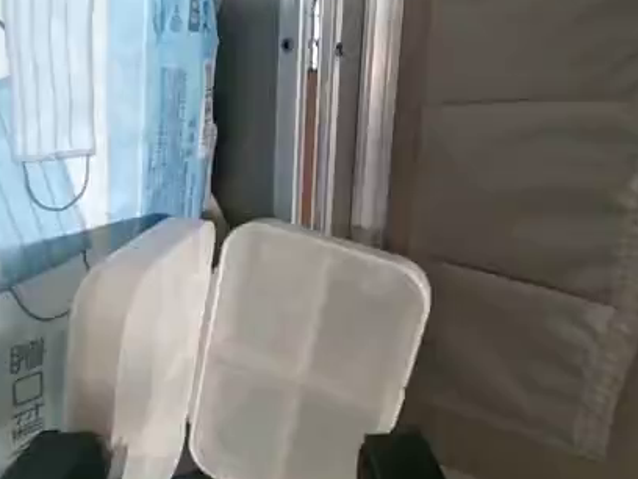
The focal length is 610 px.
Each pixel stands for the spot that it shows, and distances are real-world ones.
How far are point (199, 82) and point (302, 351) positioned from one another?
0.311 ft

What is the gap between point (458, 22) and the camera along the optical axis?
218 millimetres

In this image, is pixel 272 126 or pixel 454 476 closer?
pixel 272 126

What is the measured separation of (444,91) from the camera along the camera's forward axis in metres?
0.224

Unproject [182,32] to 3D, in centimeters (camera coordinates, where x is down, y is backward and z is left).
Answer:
(-6.5, -18.7, 4.3)

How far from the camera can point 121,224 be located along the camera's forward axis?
19.0 centimetres

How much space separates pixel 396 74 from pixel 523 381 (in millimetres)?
123

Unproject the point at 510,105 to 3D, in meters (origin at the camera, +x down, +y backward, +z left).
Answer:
(-0.045, -0.210, -0.064)

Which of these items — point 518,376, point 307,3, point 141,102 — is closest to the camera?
point 141,102

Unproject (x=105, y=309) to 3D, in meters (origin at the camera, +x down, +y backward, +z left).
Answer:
(0.016, -0.137, 0.050)

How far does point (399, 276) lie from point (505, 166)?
61mm

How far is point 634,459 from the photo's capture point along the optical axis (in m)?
0.214

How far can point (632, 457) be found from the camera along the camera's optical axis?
214 millimetres

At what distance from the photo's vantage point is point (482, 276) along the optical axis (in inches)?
8.93

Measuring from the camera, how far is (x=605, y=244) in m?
0.199

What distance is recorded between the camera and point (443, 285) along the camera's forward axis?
23.7 centimetres

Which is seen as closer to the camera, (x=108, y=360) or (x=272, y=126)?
(x=108, y=360)

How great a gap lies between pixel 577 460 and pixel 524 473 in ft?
0.072

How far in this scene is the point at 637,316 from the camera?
0.656ft

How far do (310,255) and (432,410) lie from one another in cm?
10.1

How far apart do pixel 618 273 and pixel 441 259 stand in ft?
0.199

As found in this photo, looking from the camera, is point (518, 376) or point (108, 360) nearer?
point (108, 360)

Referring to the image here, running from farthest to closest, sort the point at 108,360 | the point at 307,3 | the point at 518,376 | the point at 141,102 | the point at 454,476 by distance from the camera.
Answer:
the point at 454,476 > the point at 518,376 > the point at 307,3 > the point at 141,102 > the point at 108,360
